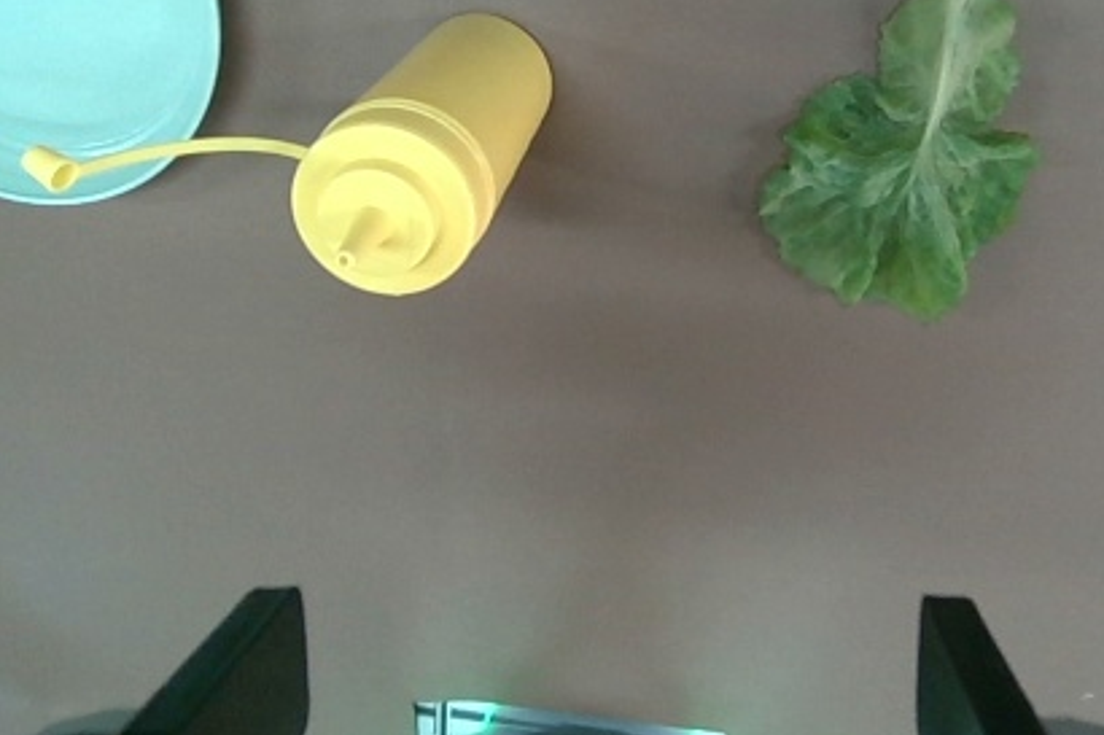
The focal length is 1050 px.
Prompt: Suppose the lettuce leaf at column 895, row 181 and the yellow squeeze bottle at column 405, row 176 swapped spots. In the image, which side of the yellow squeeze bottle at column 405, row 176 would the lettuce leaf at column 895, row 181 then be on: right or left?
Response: Left.

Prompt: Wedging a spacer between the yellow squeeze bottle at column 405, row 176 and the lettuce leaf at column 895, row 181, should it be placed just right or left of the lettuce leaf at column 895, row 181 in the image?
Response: Left.

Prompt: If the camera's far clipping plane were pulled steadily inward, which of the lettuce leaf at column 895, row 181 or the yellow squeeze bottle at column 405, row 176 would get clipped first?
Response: The lettuce leaf.

